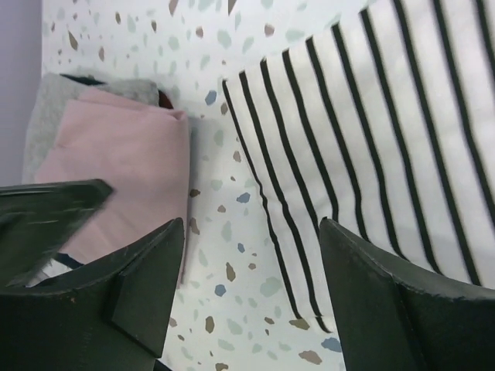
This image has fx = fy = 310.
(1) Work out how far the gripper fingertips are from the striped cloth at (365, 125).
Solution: 4.9 in
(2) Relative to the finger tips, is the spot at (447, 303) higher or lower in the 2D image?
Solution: lower
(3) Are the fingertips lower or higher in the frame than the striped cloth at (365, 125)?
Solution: lower
